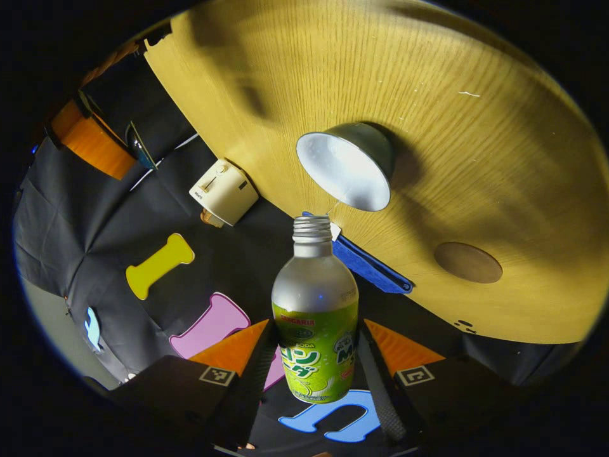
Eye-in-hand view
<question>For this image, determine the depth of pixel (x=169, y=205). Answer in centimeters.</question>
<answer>Approx. 53.7 centimeters.</answer>
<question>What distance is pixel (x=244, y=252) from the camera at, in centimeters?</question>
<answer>Approx. 59.4 centimeters.</answer>
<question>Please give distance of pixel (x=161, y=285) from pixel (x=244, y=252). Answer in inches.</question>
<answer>Approx. 12.7 inches.</answer>
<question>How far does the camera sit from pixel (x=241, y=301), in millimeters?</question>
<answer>Approx. 535 millimeters.</answer>
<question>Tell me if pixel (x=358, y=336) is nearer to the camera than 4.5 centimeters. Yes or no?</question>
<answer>No.</answer>
